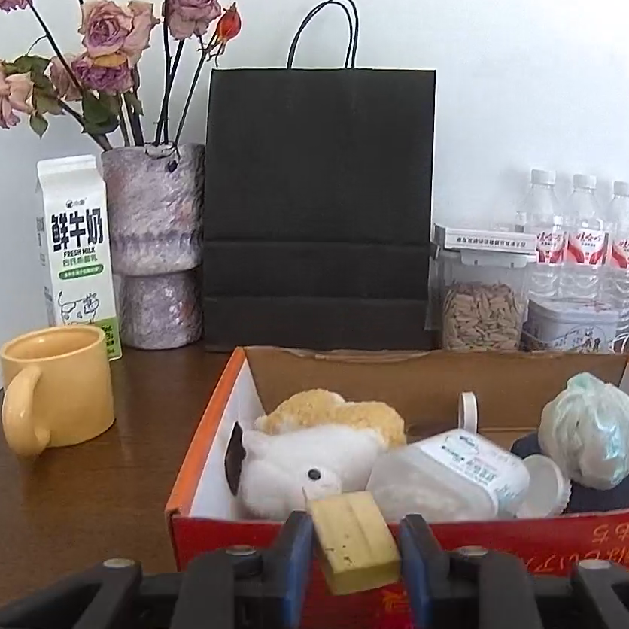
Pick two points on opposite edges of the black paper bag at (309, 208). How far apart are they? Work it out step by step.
Actual size ≈ 25.3 cm
Opposite edges: (203, 208), (431, 209)
Size in pixels = sqrt((431 - 203)^2 + (209 - 208)^2) = 228 px
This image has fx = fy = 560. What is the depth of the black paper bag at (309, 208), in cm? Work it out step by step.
Distance from the camera = focal length * actual size / size in pixels = 560 * 25.3 / 228 = 62.1 cm
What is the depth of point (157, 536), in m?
0.31
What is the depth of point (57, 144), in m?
0.64
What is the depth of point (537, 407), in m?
0.45
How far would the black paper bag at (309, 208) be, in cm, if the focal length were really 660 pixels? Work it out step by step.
Distance from the camera = focal length * actual size / size in pixels = 660 * 25.3 / 228 = 73.2 cm
